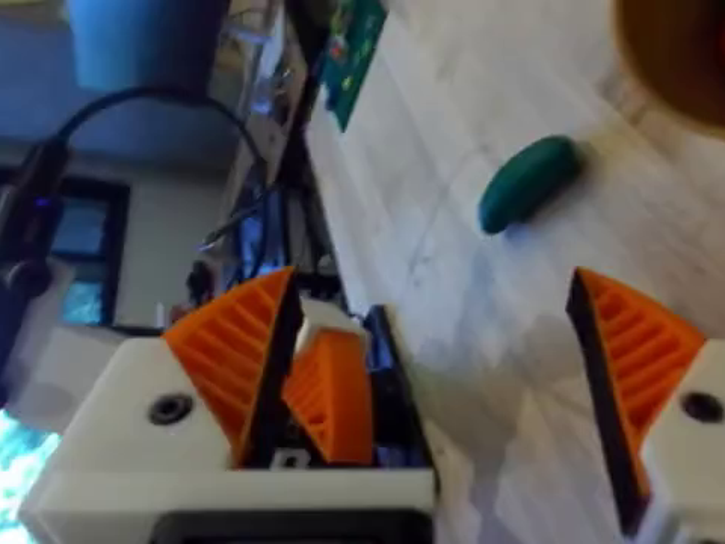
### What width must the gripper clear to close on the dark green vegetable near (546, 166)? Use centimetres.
3.6 centimetres

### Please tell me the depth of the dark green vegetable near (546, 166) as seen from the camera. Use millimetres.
335 millimetres

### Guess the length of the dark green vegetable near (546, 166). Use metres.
0.081 metres

